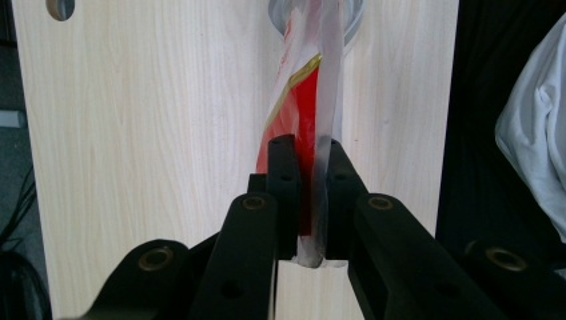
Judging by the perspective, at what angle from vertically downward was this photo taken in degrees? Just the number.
14
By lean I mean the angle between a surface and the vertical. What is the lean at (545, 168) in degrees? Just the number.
73
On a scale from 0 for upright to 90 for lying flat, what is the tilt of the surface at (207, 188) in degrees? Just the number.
90
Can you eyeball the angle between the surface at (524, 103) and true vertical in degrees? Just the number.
41
